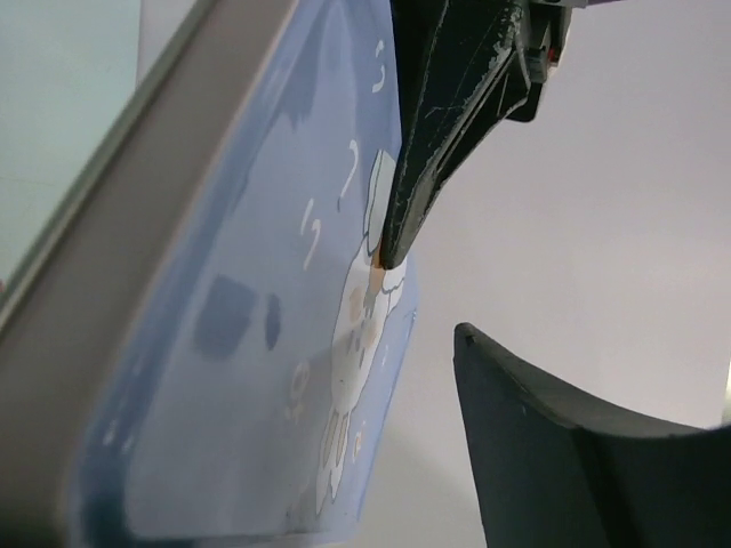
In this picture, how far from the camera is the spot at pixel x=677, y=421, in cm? 70.8 cm
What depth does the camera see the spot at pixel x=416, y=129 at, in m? 0.136 m
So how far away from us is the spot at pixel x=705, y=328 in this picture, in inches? 27.6 in
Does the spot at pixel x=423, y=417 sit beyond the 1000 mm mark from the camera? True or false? false
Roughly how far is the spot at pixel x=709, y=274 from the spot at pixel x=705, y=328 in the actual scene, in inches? 3.4 in
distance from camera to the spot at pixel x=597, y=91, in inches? 25.8 in
